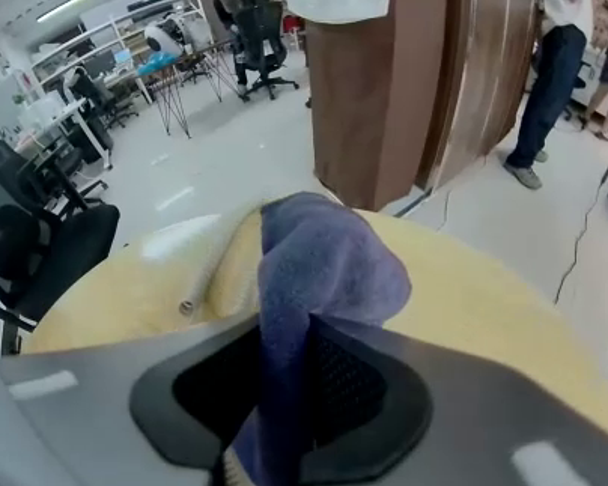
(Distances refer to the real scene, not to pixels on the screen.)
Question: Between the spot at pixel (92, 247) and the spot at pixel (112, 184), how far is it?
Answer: About 1549 millimeters.

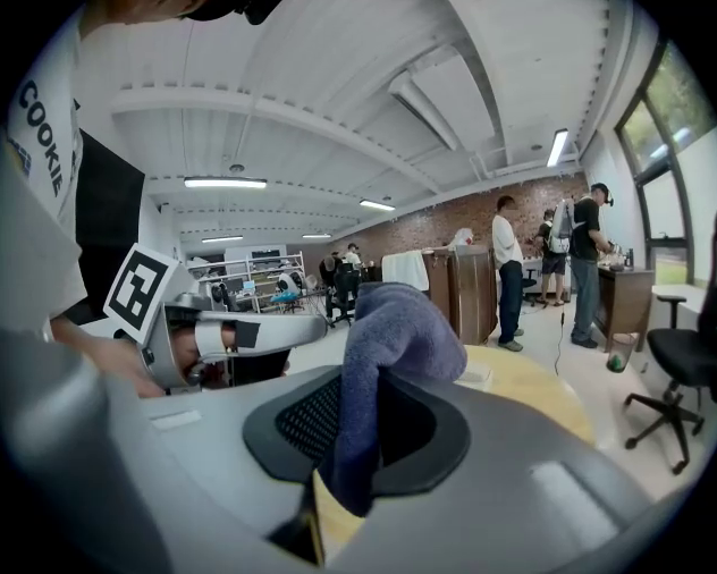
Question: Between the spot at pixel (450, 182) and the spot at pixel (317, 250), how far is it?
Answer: About 4360 millimeters.

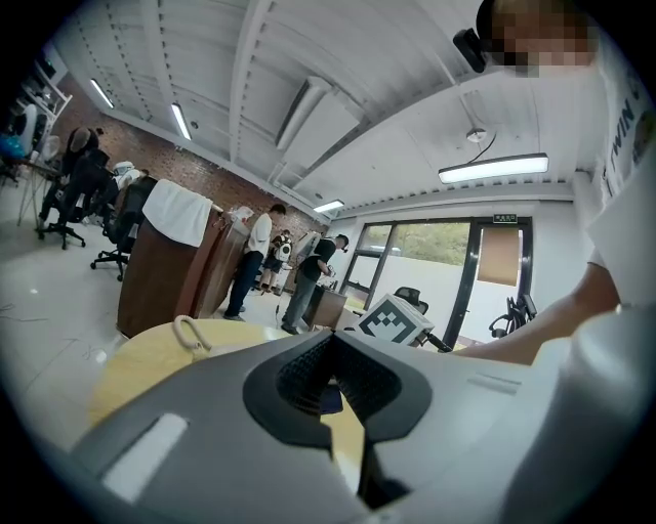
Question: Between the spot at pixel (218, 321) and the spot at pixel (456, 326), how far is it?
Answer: About 2498 millimeters.

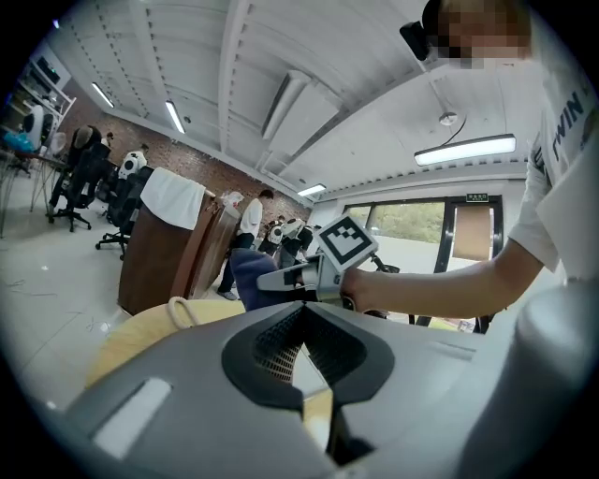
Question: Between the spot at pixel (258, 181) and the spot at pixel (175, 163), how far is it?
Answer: About 2409 millimeters.

